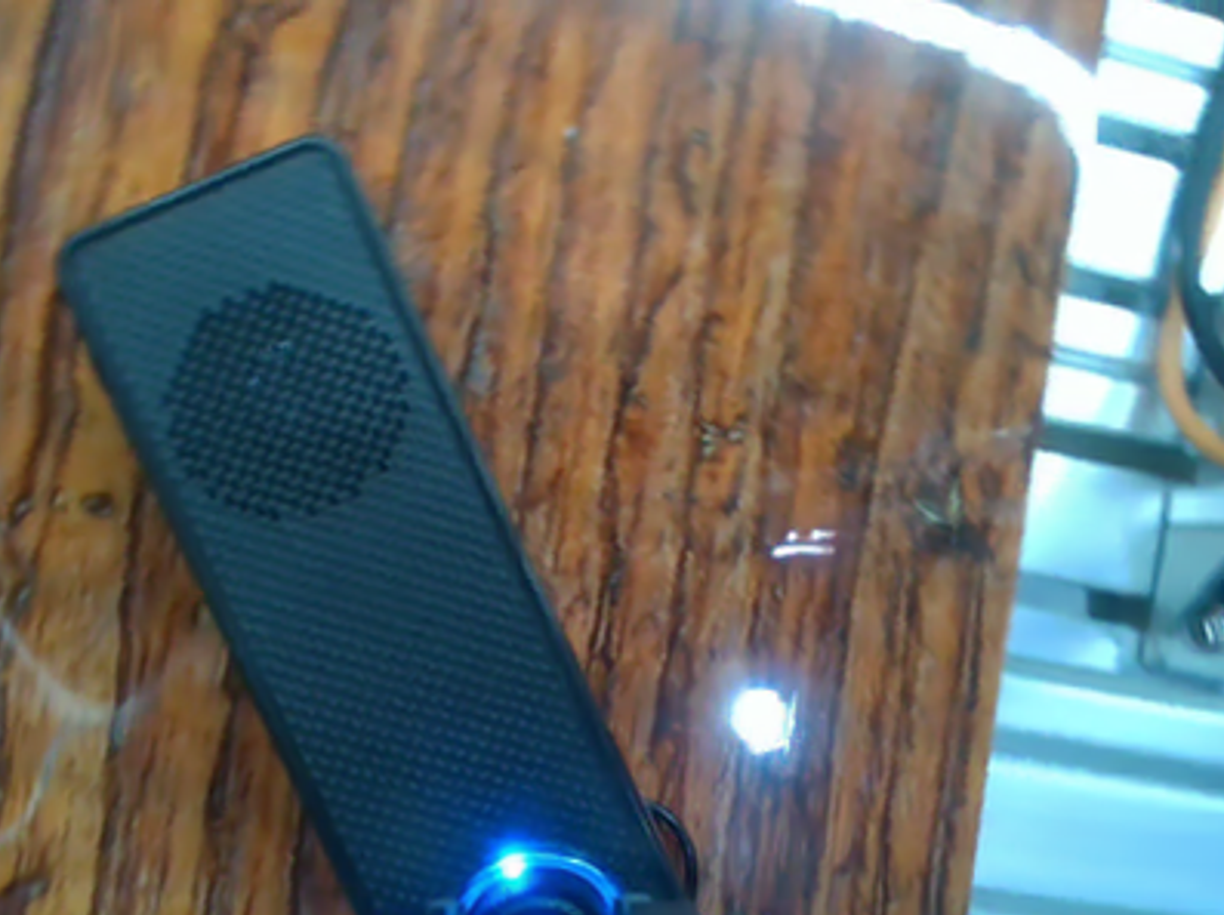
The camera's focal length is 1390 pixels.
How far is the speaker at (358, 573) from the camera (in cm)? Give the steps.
Real size ≈ 5.5 cm
Opposite edges: (226, 634), (500, 508)
Size in the image = √((500 - 226)² + (634 - 508)²) = 302 px
Distance from the camera = focal length × real size / size in the image = 1390 × 5.5 / 302 = 25.3 cm
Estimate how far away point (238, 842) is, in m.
0.313
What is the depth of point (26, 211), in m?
0.307
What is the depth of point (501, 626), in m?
0.259
